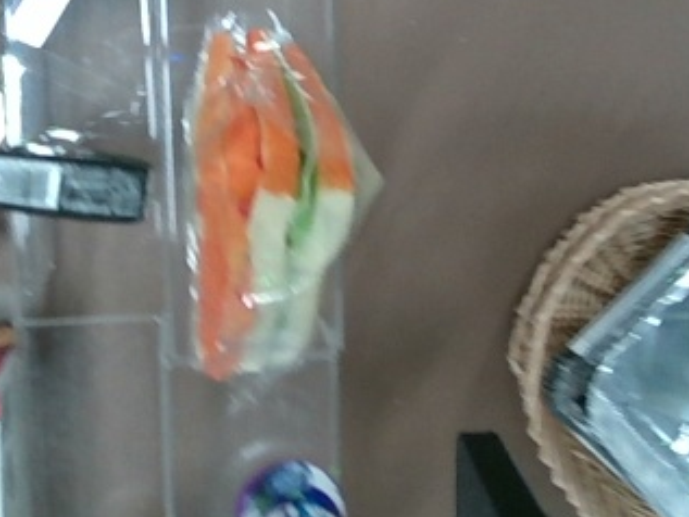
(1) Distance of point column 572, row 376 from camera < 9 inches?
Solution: No.
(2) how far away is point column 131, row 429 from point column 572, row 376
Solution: About 10.5 inches, straight-line.
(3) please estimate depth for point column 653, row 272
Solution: The depth is 19.4 inches.
